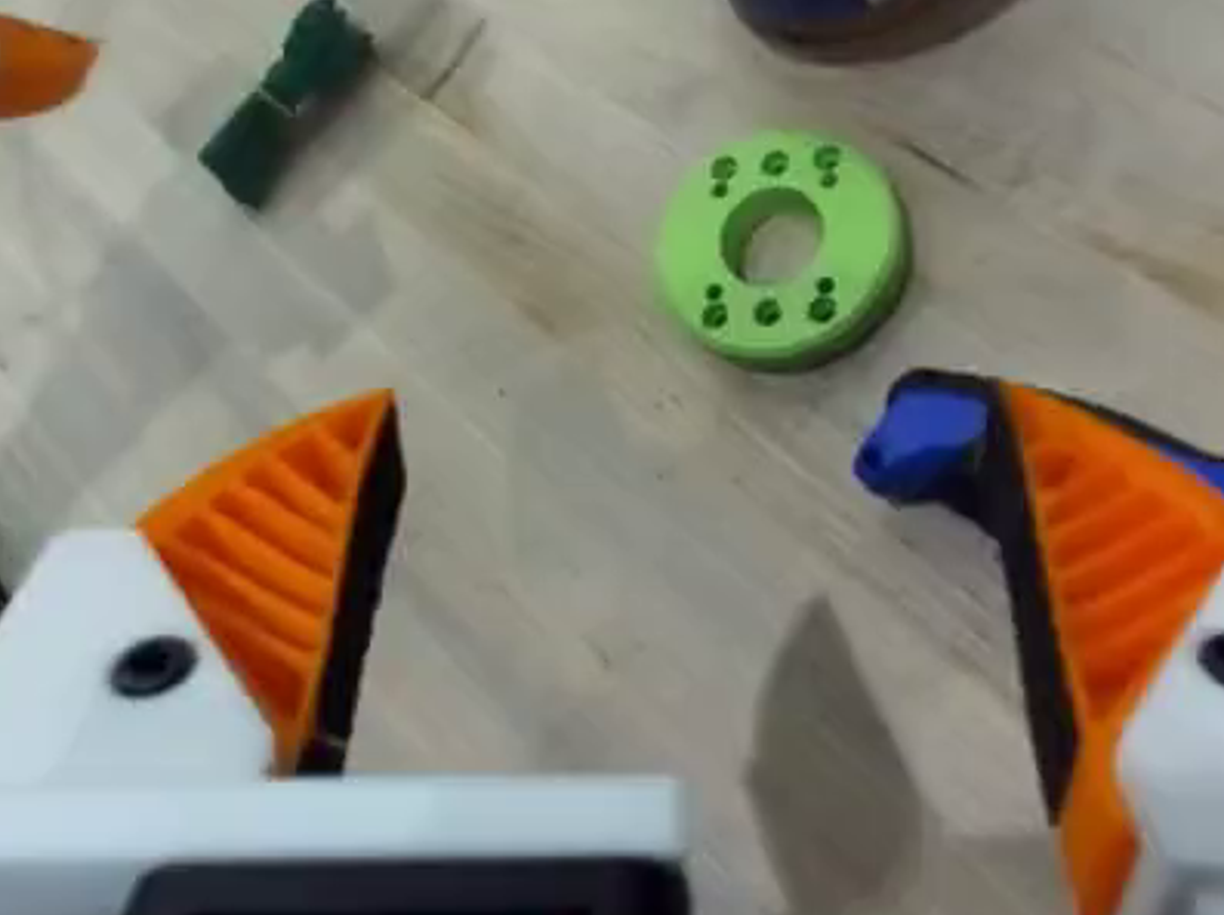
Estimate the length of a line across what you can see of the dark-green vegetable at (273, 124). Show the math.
Physical size ≈ 9.6 cm
Edge pixels: (227, 189), (350, 16)
Apparent size = √((350 - 227)² + (189 - 16)²) = 212 px
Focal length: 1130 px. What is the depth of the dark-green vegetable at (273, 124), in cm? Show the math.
Distance = focal length · physical size / apparent size = 1130 · 9.6 / 212 = 51.2 cm
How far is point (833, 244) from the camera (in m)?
0.386
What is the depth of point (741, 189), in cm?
40.5
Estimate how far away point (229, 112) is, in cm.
54.6
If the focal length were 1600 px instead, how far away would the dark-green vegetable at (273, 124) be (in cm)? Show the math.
Distance = focal length · physical size / apparent size = 1600 · 9.6 / 212 = 72.5 cm
